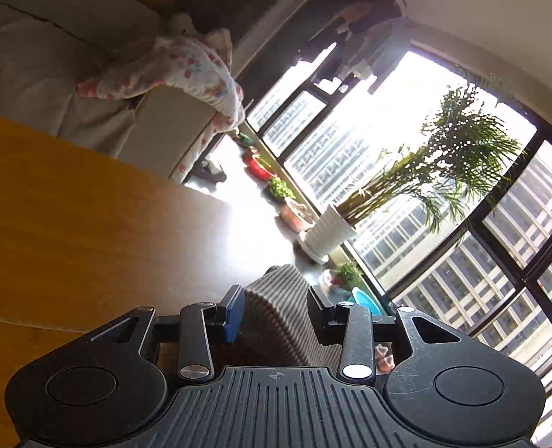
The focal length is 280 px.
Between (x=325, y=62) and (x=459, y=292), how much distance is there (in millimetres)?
2626

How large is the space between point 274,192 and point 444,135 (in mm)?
1675

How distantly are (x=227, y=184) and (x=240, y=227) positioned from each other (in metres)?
1.743

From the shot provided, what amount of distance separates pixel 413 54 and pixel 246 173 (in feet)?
7.271

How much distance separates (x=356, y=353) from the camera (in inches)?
2.77

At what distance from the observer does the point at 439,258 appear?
1889 mm

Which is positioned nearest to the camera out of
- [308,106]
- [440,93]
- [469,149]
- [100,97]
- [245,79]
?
[100,97]

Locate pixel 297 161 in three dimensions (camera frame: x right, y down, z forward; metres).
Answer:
(0.255, -0.730, 3.194)

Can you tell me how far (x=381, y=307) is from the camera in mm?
2002

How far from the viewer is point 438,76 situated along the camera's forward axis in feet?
6.706

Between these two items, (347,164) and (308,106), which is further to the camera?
(308,106)

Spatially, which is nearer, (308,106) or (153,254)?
(153,254)

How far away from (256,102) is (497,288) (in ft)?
12.850

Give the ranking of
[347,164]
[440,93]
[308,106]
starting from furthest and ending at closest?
1. [308,106]
2. [347,164]
3. [440,93]

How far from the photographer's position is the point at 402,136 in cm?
229.5

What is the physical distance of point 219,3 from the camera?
1.100m

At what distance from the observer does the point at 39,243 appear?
6.94 inches

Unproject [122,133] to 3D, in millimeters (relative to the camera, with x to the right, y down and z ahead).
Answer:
(-454, -270, 698)

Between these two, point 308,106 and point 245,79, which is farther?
point 308,106

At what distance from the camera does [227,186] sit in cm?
214.1

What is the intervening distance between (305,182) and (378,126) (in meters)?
1.022

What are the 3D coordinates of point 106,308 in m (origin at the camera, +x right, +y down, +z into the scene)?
(-0.142, 0.071, 0.194)

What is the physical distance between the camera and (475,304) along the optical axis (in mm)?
1625
